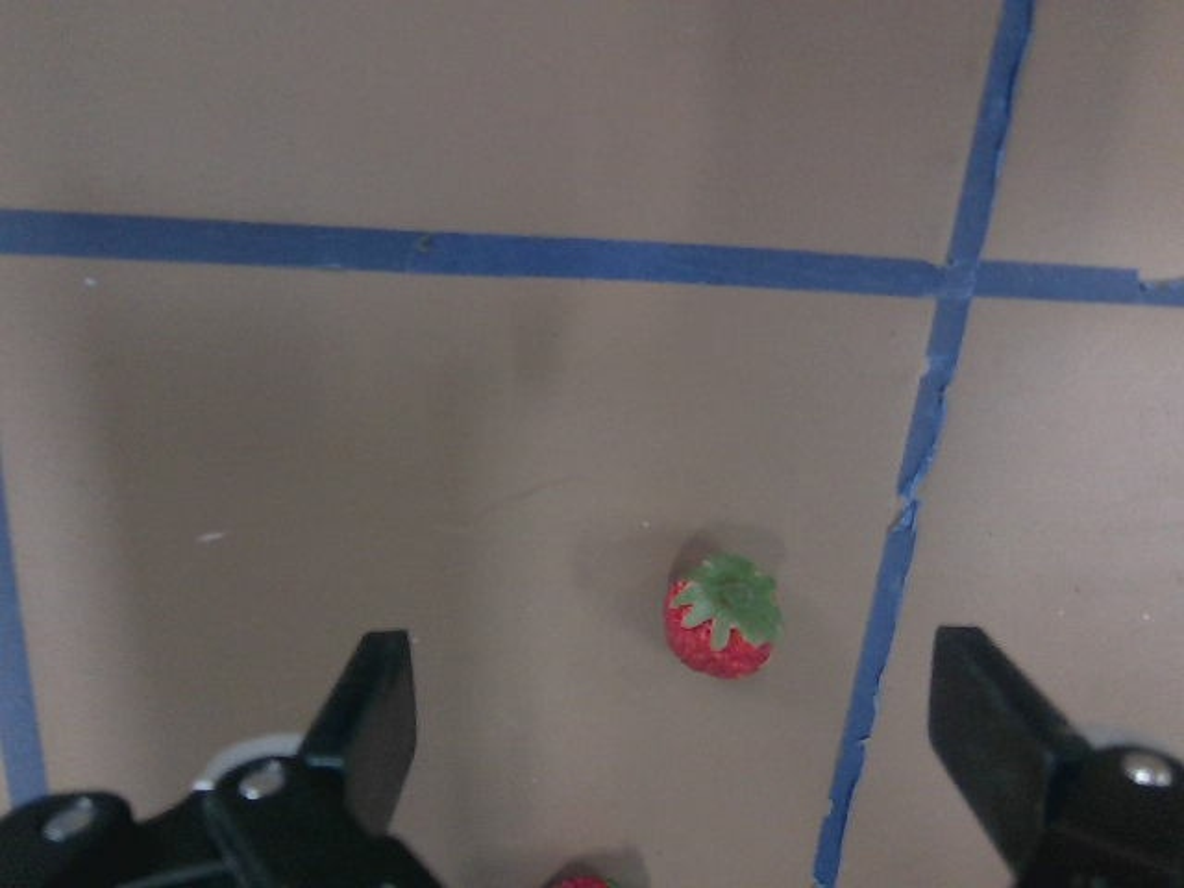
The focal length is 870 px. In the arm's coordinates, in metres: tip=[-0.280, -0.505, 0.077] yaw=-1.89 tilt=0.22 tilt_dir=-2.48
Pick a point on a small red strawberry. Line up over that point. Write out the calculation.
Small red strawberry: at (722, 611)
Going straight down, the gripper lands at: (602, 495)
Error right in the image: about 0.025 m
Error up in the image: about -0.022 m
Image right, in the arm's axes = (cos(yaw), sin(yaw)) = (cos(-1.89), sin(-1.89)) = (-0.314, -0.949)
Image up, in the arm's axes = (-sin(yaw), cos(yaw)) = (0.949, -0.314)
Move = error right * image right + error up * image up = 0.025 * (-0.314, -0.949) + (-0.022) * (0.949, -0.314) = (-0.029, -0.017) m
Goal = tip + move = (-0.280, -0.505) + (-0.029, -0.017) = (-0.309, -0.522) m
Distance to move = sqrt((-0.029)^2 + (-0.017)^2) = 0.034 m
Lined up to begin with (within 0.02 m)? 0.034 >= 0.02, so no
